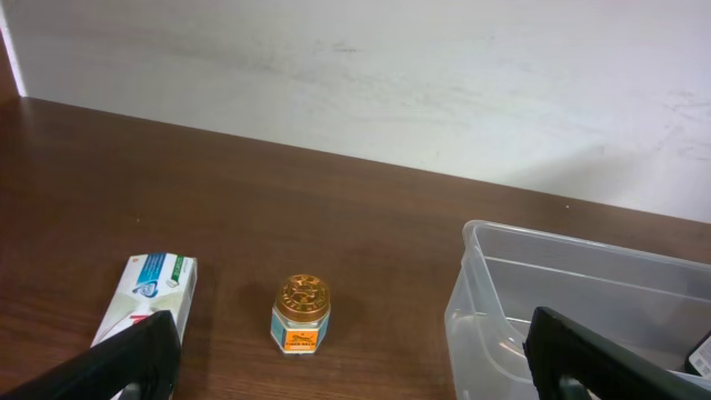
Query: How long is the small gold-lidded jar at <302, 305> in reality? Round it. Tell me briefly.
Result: Maybe 6 cm.
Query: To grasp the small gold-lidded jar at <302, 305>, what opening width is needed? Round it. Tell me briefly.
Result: Probably around 4 cm.
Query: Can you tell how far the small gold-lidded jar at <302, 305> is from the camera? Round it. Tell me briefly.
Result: Depth: 26 cm.
